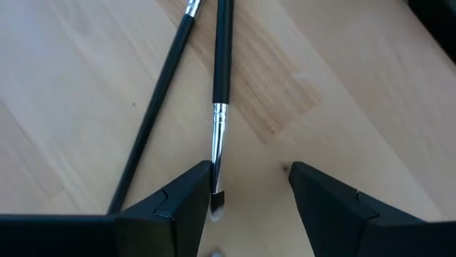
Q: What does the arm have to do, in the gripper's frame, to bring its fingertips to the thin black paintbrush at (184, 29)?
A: Left: 3.0 centimetres / up: 6.3 centimetres / forward: 1.2 centimetres
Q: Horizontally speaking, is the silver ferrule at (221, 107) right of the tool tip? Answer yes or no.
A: No
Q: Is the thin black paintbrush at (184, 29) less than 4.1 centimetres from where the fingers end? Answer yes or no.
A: No
